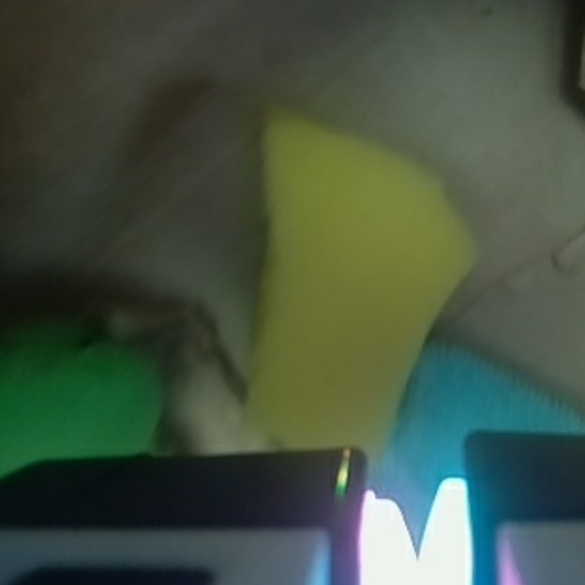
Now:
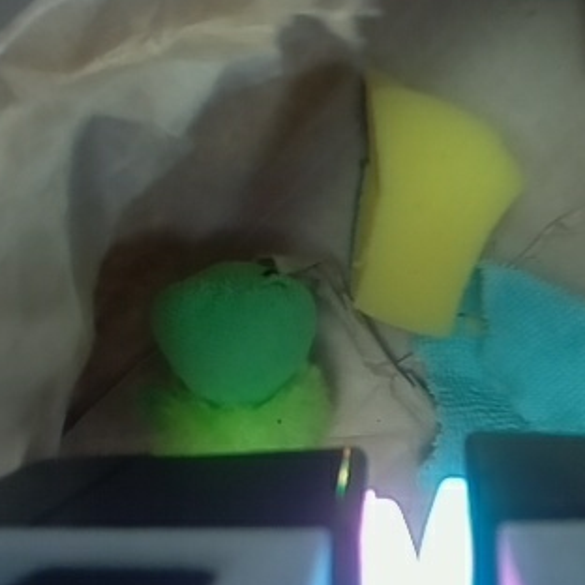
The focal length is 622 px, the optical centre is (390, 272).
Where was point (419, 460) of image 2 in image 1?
hidden
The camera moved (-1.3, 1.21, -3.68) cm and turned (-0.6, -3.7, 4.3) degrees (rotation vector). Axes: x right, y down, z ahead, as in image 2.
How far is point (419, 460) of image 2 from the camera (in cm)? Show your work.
In image 1: hidden, so can't triangulate
Depth by eye ≈ 16.6 cm
